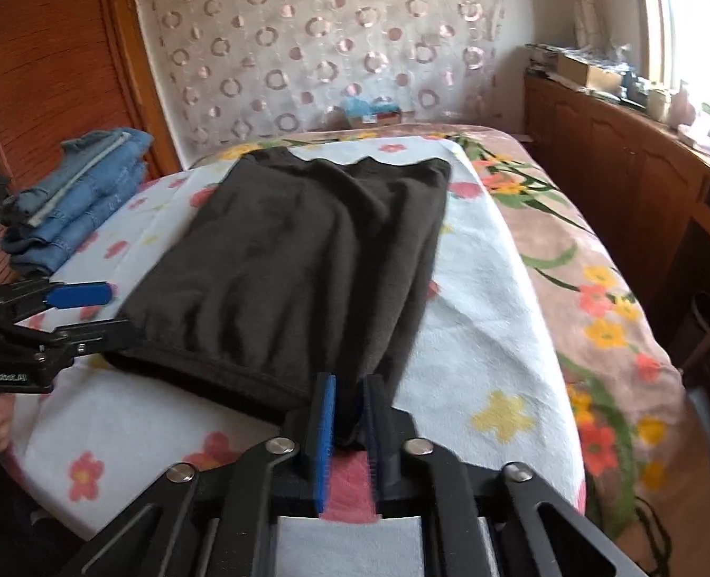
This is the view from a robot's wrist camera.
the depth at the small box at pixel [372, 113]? Looks like 1839 mm.
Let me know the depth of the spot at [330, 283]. Looks like 176 mm.
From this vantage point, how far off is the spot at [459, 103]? Maybe 1849 mm.
